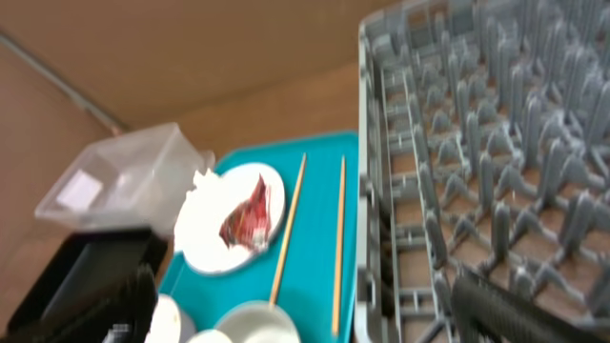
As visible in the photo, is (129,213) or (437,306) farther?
(129,213)

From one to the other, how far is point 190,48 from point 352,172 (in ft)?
1.61

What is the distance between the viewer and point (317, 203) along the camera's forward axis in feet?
1.43

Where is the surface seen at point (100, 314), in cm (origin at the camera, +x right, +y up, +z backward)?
(-4.6, -3.3, -7.0)

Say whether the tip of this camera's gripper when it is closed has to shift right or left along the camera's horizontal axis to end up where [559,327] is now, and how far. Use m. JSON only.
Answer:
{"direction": "right", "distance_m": 0.050}

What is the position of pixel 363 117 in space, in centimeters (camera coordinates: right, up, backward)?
(7.1, 6.1, -35.7)

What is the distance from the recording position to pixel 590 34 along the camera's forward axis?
385 millimetres

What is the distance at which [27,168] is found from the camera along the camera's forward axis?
2.779 ft

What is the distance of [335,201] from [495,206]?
18.7 centimetres

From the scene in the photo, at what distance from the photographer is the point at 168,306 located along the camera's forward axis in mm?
403

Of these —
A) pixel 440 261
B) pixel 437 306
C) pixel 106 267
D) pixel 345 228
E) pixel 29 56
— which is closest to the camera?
pixel 437 306

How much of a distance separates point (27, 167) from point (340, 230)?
935 millimetres

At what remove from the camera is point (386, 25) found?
493 mm

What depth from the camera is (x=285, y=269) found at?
1.294ft

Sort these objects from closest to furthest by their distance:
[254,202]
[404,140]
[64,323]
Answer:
[64,323] → [404,140] → [254,202]

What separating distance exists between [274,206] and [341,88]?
0.28m

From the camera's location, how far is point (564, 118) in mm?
342

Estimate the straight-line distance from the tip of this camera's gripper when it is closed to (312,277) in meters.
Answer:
0.29

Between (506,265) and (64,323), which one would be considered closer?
(64,323)

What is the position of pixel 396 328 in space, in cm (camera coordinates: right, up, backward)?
(9.0, -15.1, -29.4)

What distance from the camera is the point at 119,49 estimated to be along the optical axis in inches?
28.92

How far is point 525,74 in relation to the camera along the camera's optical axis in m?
0.40

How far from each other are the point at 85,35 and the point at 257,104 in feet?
1.48

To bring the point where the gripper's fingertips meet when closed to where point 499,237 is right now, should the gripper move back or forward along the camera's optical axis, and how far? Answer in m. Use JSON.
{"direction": "forward", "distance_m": 0.169}

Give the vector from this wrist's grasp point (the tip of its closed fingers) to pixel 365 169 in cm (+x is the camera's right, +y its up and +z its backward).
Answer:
(6.3, 3.6, -21.4)

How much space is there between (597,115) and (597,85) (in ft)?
0.28
